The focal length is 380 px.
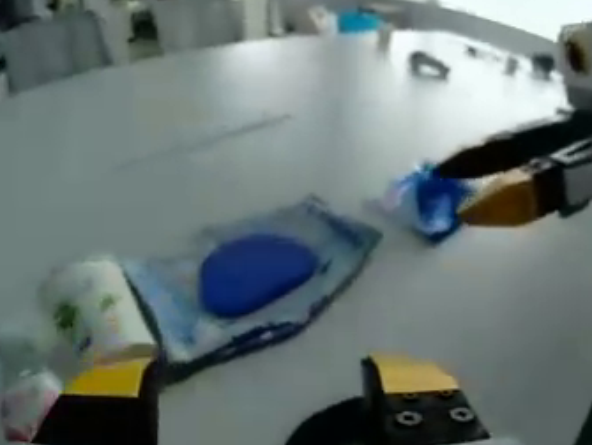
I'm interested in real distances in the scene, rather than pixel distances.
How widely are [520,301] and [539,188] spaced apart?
0.207 meters

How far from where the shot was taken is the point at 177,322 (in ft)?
0.865

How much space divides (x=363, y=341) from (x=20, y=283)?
31.7 centimetres

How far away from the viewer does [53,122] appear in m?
0.587

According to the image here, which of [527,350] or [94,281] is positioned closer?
[94,281]

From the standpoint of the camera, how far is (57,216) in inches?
14.61

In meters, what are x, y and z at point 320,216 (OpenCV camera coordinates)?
(0.025, -0.006, 0.372)

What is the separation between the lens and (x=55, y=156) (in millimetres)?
484

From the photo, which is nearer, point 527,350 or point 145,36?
point 527,350

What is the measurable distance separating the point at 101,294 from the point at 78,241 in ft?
0.509

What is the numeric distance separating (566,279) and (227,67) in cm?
83.6

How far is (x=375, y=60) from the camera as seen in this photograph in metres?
1.004

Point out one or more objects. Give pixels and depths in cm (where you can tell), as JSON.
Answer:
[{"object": "small clear bottle", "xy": [25, 398]}, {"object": "blue-grey pouch", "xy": [260, 272], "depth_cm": 31.5}, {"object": "patterned paper roll", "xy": [91, 308], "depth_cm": 21.2}, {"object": "white table", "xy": [179, 147], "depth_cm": 51.5}, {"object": "crinkled blue packet", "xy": [423, 202], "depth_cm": 40.6}]

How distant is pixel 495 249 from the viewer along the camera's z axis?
0.372 m

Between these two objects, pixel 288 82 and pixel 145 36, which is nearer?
pixel 288 82

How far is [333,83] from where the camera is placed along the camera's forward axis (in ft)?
2.582

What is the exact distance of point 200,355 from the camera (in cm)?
24.5

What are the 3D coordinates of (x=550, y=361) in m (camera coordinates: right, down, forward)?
(0.227, 0.122, 0.258)
